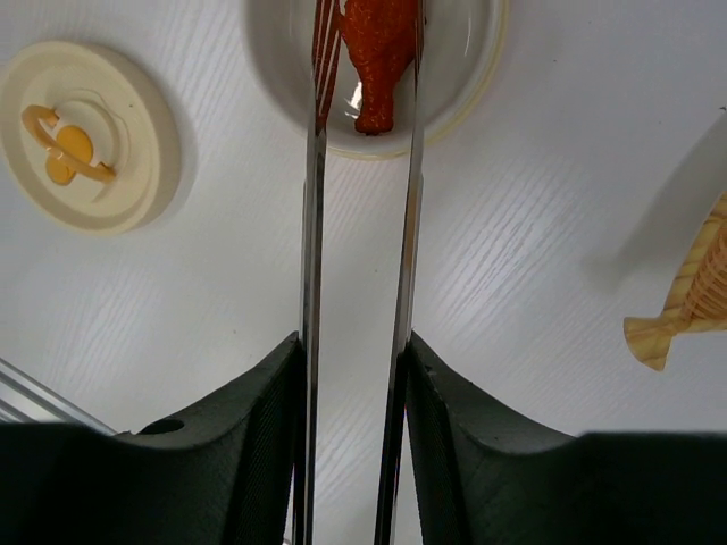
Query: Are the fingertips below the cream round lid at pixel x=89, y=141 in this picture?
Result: Yes.
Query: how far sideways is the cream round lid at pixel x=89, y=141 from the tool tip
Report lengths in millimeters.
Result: Probably 160 mm to the left.
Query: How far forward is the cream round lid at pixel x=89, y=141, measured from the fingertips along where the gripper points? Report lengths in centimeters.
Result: I'd say 15.1 cm.
